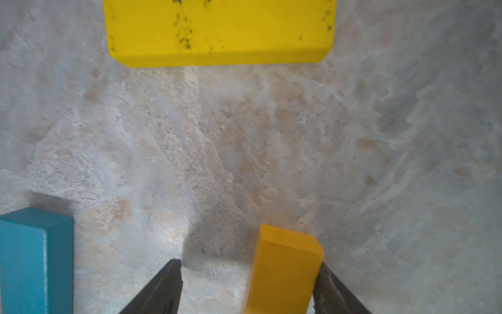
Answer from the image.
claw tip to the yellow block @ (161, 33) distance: 11 cm
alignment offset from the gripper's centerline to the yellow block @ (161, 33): 4 cm to the left; 10 cm up
